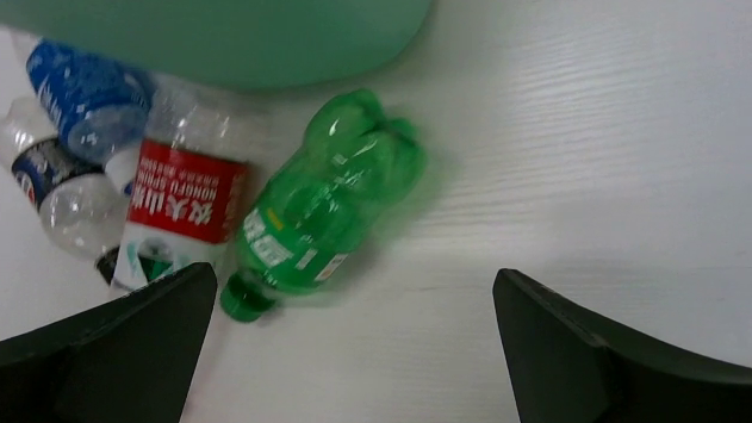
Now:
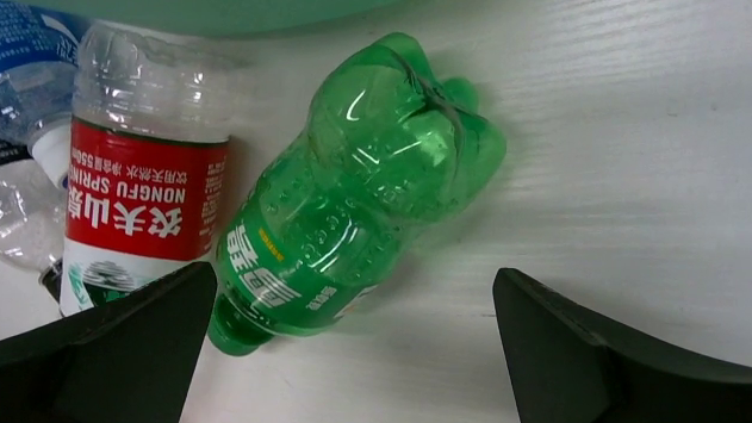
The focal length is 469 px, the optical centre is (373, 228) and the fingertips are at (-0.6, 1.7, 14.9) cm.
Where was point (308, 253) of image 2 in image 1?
[299, 223]
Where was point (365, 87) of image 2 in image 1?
[339, 116]
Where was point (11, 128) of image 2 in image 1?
[91, 150]
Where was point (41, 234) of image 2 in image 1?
[100, 229]
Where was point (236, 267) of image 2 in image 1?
[250, 238]
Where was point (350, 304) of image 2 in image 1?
[327, 268]
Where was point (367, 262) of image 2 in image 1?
[339, 231]
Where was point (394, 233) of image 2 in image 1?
[357, 209]
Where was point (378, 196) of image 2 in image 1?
[345, 180]
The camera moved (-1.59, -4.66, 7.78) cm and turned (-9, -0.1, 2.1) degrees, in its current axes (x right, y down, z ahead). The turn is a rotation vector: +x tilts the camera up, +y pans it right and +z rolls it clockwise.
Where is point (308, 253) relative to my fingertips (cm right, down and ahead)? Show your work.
In image 1: (299, 223)
Lens distortion: small
With the camera's turn undone = (299, 223) rotated by (9, 0.1, -2.1) degrees = (297, 151)
Parallax in y = 151 − 253 = -102 px
Pixels from centre = 151 − 228 = -77 px
Depth = (focal length × move down − pixels from centre × move ahead) ÷ parallax = (469 × (-4.66) − (-77) × 7.78) ÷ (-102) = (-2185.54 − (-599.06)) ÷ (-102) = -1586.48 ÷ (-102) = 15.6 cm
Right of the camera = (x − centre x) × depth ÷ focal length = (308 − 373) × 15.6 ÷ 469 = -2.2 cm
Down from the camera = (y − centre y) × depth ÷ focal length = (253 − 228) × 15.6 ÷ 469 = 0.8 cm
From the fingertips = (right, down, depth) − fingertips = (-2.2, 0.8, 15.6) − (-0.6, 1.7, 14.9) = (-1.6, -0.9, 0.7) cm
If I closed now, would that point be between the fingertips? maybe
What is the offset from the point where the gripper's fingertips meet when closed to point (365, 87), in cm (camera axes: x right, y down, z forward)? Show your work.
In image 1: (339, 116)
Lens distortion: small
With the camera's turn undone = (339, 116) rotated by (9, 0.1, -2.1) degrees = (332, 36)
Parallax in y = 36 − 87 = -51 px
Pixels from centre = 36 − 228 = -192 px
Depth = (focal length × move down − pixels from centre × move ahead) ÷ parallax = (469 × (-4.66) − (-192) × 7.78) ÷ (-51) = (-2185.54 − (-1493.76)) ÷ (-51) = -691.78 ÷ (-51) = 13.6 cm
Right of the camera = (x − centre x) × depth ÷ focal length = (365 − 373) × 13.6 ÷ 469 = -0.2 cm
Down from the camera = (y − centre y) × depth ÷ focal length = (87 − 228) × 13.6 ÷ 469 = -4.1 cm
From the fingertips = (right, down, depth) − fingertips = (-0.2, -4.1, 13.6) − (-0.6, 1.7, 14.9) = (0.4, -5.8, -1.3) cm
If I closed now, would that point be between the fingertips? no
